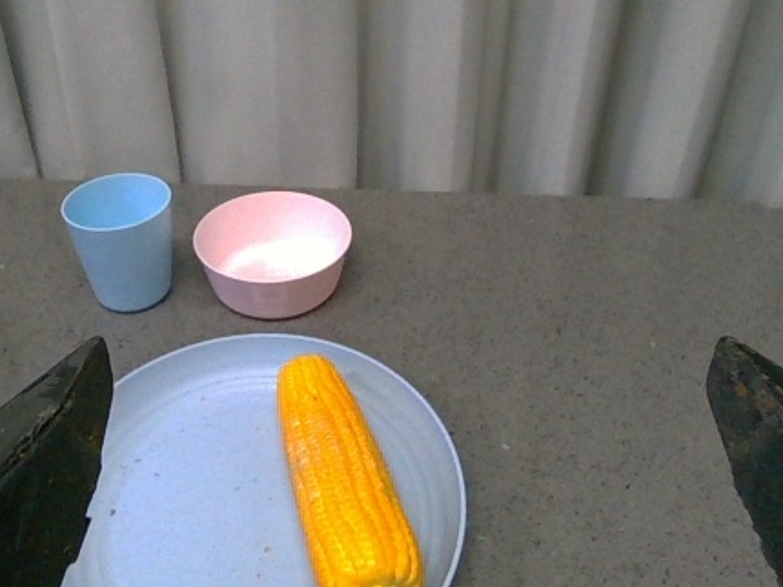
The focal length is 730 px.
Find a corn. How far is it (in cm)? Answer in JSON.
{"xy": [361, 540], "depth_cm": 32.7}
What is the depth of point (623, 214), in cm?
65.8
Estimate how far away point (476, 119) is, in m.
0.680
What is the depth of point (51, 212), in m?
0.660
